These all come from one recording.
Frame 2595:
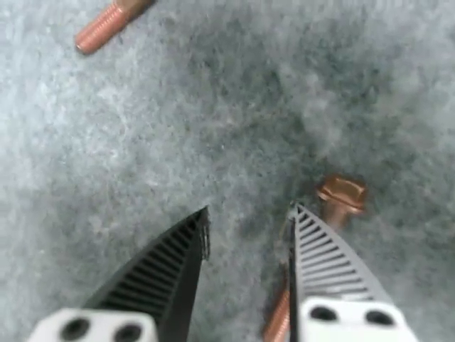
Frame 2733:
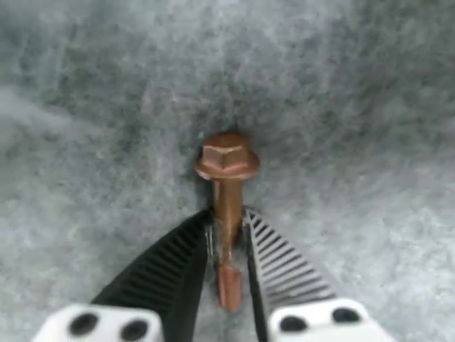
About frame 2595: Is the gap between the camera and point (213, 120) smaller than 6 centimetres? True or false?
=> False.
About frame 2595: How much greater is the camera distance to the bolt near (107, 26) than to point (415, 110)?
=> Roughly 2.4 centimetres.
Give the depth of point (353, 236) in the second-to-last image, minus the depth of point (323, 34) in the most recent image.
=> 3.5 centimetres.
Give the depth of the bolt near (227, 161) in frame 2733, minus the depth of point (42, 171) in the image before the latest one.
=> -6.1 centimetres.
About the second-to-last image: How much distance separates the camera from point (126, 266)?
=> Roughly 9.7 centimetres.
